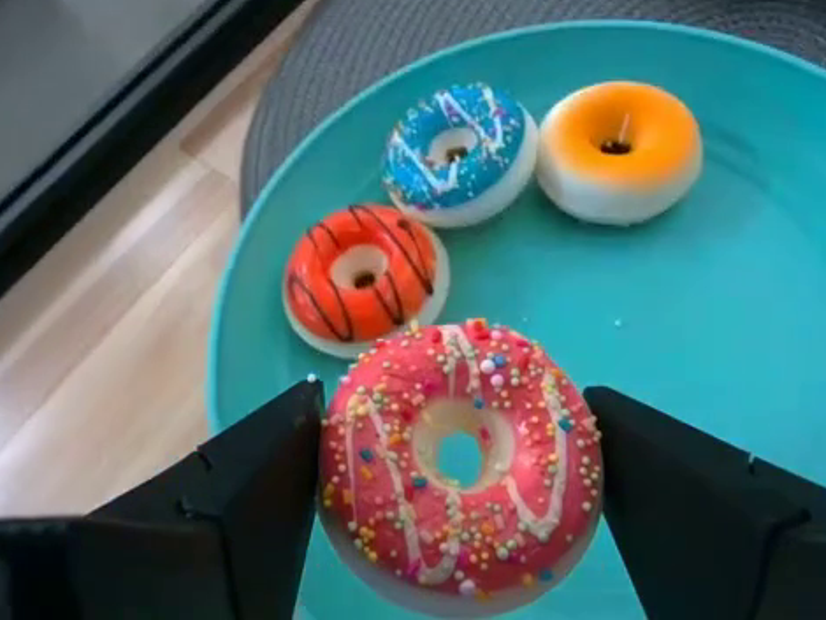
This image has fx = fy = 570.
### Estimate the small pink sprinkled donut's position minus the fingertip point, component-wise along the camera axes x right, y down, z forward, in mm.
(-3, 15, -29)

